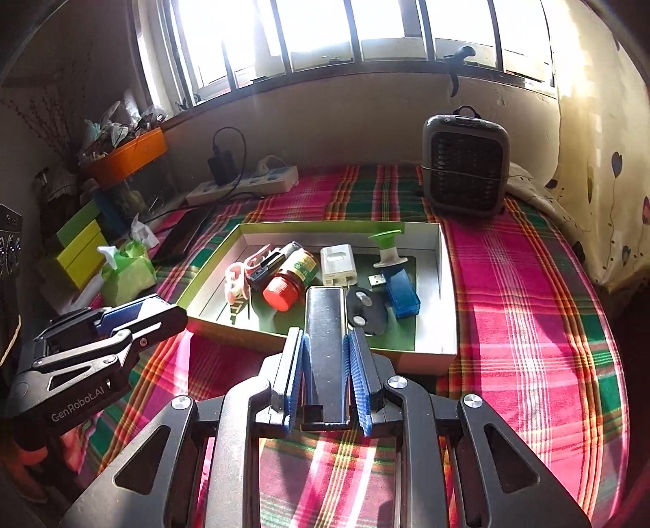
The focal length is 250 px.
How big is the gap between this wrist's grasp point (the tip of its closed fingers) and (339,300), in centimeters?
2.3

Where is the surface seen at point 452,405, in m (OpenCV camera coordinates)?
(0.043, 0.044, 0.067)

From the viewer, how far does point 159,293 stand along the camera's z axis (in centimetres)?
29.0

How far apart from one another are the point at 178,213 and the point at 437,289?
53.7 cm

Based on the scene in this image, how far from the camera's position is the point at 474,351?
0.165 metres

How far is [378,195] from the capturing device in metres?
0.370

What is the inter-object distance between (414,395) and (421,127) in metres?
0.471

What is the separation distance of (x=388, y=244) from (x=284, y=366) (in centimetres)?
17.0

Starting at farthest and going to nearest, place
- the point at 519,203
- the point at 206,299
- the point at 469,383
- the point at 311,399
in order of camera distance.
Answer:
the point at 519,203 > the point at 206,299 > the point at 469,383 > the point at 311,399

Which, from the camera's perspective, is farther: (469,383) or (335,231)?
(335,231)

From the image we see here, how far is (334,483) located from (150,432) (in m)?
0.126

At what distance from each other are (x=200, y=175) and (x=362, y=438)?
664 mm

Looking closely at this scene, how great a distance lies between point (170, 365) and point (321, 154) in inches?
18.04

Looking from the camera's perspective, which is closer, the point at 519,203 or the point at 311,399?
the point at 311,399

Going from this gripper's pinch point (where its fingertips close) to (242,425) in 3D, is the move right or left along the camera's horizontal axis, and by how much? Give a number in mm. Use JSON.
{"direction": "left", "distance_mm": 24}

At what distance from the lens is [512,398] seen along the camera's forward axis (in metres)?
0.127

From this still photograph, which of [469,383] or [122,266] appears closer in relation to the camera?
[469,383]

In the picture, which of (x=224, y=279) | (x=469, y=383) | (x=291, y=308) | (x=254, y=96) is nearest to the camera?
(x=469, y=383)

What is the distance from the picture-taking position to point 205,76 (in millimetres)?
520

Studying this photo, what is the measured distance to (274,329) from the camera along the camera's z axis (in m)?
0.215

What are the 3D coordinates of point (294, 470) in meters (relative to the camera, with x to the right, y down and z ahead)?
(-0.019, 0.132, 0.127)

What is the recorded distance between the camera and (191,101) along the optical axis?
0.449 m

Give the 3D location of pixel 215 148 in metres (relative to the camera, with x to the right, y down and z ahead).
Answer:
(-0.224, -0.258, 0.437)

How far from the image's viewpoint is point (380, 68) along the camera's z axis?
332mm

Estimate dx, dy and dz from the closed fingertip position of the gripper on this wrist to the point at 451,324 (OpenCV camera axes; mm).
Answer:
(88, -1, 26)

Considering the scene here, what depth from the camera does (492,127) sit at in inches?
8.09

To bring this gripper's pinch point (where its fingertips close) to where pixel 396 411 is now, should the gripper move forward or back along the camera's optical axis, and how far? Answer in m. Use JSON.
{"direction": "back", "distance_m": 0.061}
